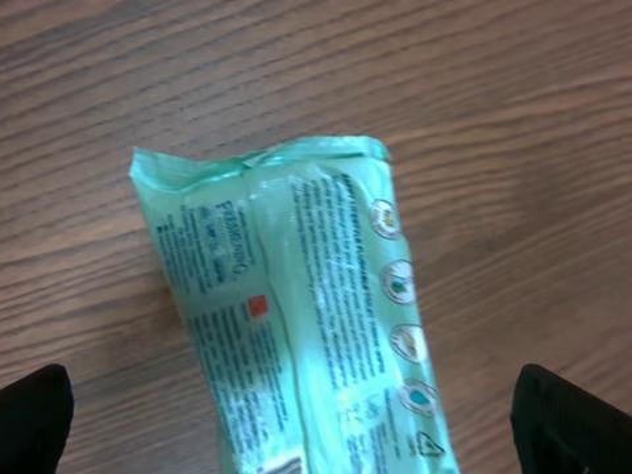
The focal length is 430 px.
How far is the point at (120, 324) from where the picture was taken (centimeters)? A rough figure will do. 21cm.
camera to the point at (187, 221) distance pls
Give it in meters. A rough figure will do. 0.11m.
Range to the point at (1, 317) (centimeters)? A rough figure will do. 19cm.
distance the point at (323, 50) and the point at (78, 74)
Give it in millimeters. 126mm.
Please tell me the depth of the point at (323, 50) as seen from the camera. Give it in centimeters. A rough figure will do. 23cm.
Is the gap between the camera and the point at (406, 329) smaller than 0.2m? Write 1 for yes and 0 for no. 1
